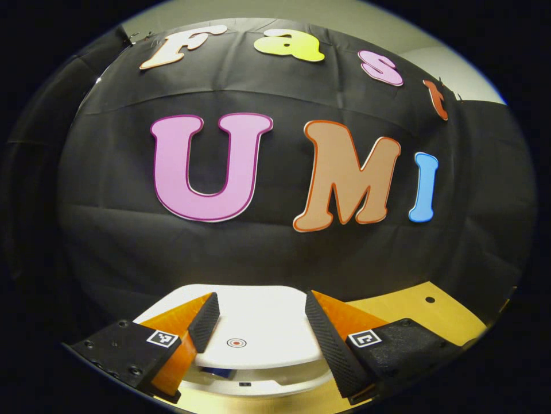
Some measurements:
Prompt: How far is the point at [391, 298] from where the picture was taken? (in m)
Response: 0.532 metres.

Prompt: Need depth of the point at [162, 97] from the camera. (in m)
Response: 0.328 metres.

Prompt: Taking 0.18 metres as the threshold, is the point at [183, 327] beyond it from the camera?
Response: Nope.

Prompt: In terms of distance to the camera, which is greater: the point at [353, 313] or the point at [346, 267]?
Response: The point at [346, 267].

Prompt: Camera-to-point at [295, 99] range? (in m)
Response: 0.374 metres.

Prompt: Depth of the point at [167, 86] from the viewer? (in m)
Response: 0.323 metres.

Prompt: In the actual world, the point at [167, 86] is how far from the point at [295, 99]? (in m)
Response: 0.356 metres.

